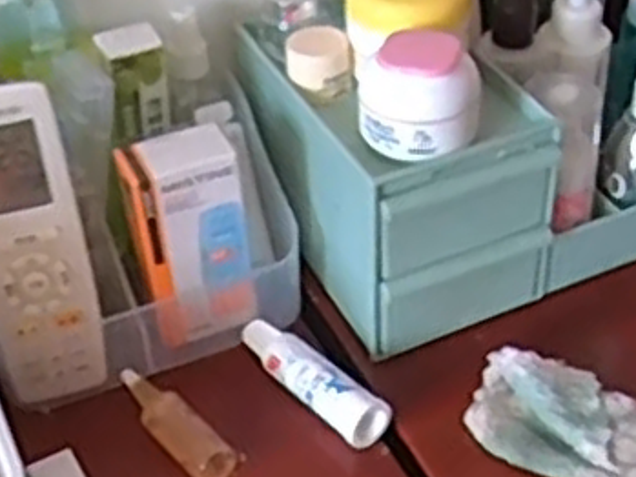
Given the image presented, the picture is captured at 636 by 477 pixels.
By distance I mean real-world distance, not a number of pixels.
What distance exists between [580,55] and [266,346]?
0.800 ft

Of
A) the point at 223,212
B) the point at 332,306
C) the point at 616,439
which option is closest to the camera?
the point at 616,439

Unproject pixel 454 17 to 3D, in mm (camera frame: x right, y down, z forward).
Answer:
(69, -113, 575)

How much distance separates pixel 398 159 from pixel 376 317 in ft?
0.284

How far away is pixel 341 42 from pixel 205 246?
127 millimetres

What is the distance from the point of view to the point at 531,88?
596 mm

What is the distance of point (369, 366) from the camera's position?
0.603 meters

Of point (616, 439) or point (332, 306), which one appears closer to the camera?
point (616, 439)

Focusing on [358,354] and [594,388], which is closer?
[594,388]

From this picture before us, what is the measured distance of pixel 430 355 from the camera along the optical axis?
1.996 feet

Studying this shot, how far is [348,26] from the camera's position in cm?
59.4

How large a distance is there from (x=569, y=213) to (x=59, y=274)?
10.57 inches

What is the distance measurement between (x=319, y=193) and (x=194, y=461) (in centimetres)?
15.6

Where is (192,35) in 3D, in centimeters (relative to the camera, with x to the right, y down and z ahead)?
(-6.8, -11.0, 62.0)

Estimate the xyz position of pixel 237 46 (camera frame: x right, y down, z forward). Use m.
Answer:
(-0.045, -0.108, 0.646)

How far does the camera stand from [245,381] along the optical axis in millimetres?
599

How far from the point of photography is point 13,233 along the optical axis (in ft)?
1.815

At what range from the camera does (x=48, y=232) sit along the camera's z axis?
55.8 cm

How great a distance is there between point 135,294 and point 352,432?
140 mm

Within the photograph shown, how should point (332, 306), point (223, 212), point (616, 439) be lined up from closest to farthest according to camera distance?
1. point (616, 439)
2. point (223, 212)
3. point (332, 306)

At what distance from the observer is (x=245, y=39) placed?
2.109ft

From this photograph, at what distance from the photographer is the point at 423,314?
1.943ft

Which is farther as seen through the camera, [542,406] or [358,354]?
[358,354]
